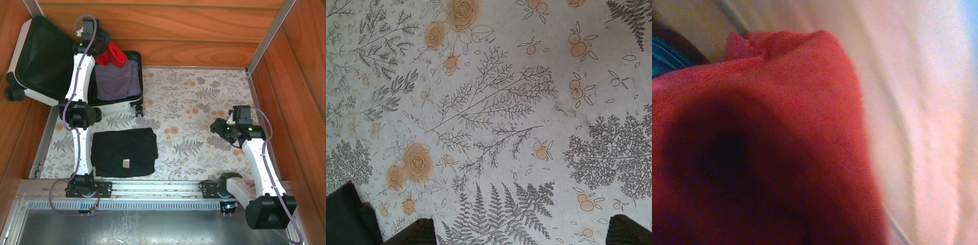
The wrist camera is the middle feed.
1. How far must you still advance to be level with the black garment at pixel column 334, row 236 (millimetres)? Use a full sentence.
Counting only the direction the gripper points, the black garment at pixel column 334, row 236 is ahead of the jaw tips by 176 millimetres.
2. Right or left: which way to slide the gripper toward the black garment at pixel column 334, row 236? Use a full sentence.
To bring the tool in line with the black garment at pixel column 334, row 236, nudge it left.
